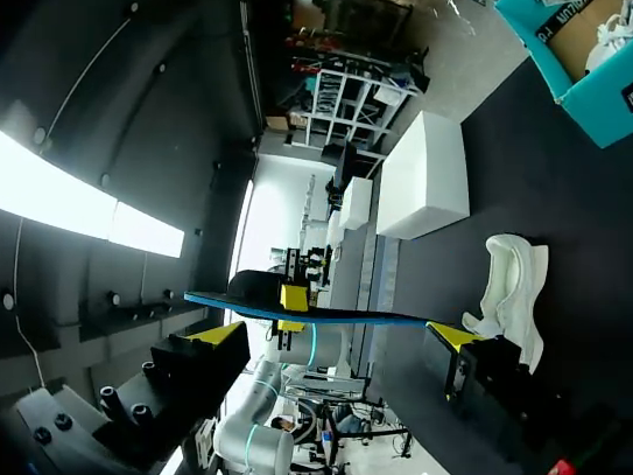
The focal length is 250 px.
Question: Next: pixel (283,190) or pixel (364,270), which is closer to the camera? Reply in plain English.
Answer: pixel (364,270)

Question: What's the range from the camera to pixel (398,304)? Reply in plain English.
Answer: Approximately 0.92 meters.

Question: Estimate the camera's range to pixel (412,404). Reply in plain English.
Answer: Pixel (412,404) sits about 0.61 meters away.

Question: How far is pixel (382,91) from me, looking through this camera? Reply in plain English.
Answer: About 3.00 meters from the camera.

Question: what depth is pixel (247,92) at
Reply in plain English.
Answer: Somewhere near 3.84 meters.

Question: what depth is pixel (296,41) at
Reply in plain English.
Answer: It's about 2.50 meters away.

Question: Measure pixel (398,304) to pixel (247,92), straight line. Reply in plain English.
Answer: ~4.45 meters

